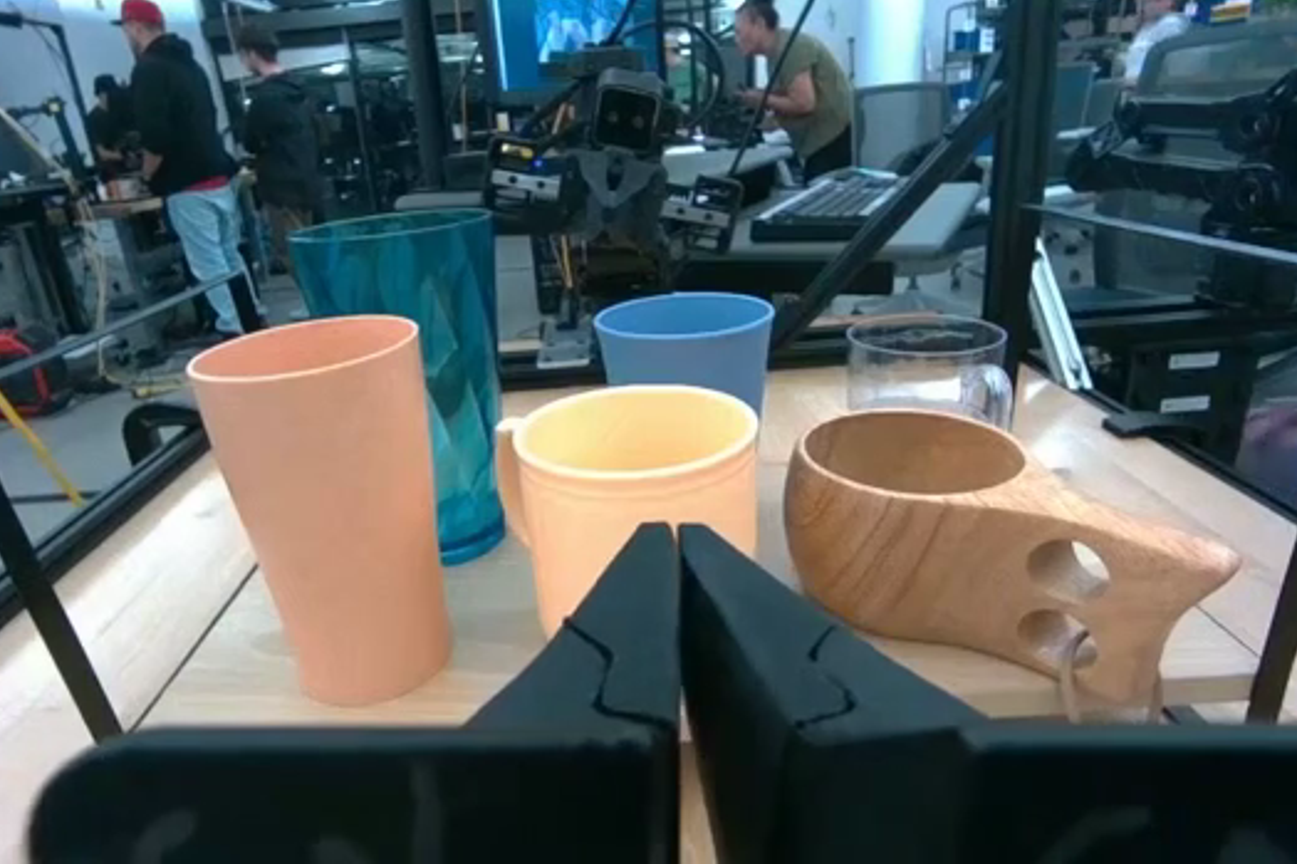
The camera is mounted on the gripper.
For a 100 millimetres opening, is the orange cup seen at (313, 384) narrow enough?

Yes.

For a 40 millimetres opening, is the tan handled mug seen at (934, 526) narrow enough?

No.

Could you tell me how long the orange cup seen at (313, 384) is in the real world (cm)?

About 14.1 centimetres.

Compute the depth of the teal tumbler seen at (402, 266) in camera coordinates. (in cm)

About 32.0 centimetres.

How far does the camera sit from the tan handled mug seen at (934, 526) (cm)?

About 26.6 centimetres.

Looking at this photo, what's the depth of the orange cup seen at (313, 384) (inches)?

About 9.5 inches.

